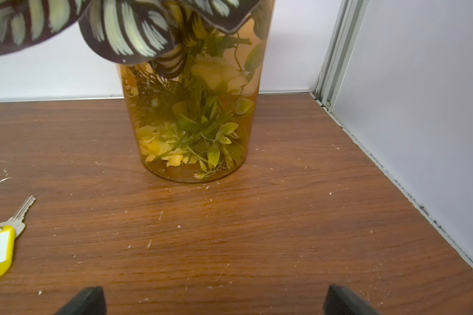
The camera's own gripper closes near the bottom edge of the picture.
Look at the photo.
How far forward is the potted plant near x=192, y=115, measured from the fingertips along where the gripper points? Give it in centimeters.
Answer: about 16.9 centimeters
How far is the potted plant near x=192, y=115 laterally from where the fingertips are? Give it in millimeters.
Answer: left 20 millimeters
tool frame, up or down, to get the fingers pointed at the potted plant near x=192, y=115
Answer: up
